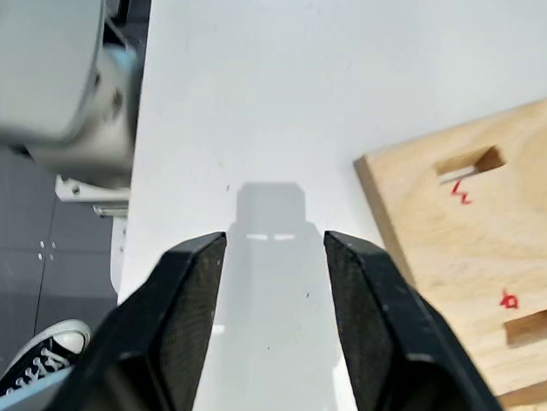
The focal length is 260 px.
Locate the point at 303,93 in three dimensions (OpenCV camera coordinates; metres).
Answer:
(0.021, -0.078, 0.192)

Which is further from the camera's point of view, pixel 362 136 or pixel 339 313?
pixel 362 136

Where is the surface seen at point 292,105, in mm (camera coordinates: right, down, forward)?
(13, -70, 190)

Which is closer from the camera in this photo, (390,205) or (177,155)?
(390,205)

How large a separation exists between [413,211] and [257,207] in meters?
0.095

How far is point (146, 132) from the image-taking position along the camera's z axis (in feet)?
0.671

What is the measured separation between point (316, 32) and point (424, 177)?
13.3cm

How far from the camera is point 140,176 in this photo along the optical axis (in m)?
0.196

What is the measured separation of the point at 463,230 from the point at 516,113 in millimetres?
84

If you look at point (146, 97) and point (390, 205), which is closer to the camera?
point (390, 205)

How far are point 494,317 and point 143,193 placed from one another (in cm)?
22.5

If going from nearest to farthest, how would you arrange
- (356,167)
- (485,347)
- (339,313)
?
1. (339,313)
2. (485,347)
3. (356,167)

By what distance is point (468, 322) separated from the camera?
13.0 cm

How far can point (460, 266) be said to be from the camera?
138mm

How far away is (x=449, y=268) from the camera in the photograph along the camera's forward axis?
138mm

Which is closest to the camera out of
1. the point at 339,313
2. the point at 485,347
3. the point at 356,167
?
the point at 339,313

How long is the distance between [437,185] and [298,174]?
0.270 feet

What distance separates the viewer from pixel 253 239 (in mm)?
174

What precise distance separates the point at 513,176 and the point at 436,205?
4.6 cm

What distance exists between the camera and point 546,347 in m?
0.123

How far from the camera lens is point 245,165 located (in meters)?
0.183

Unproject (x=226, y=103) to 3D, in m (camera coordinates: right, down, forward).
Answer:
(-0.035, -0.075, 0.201)

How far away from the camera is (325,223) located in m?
0.171
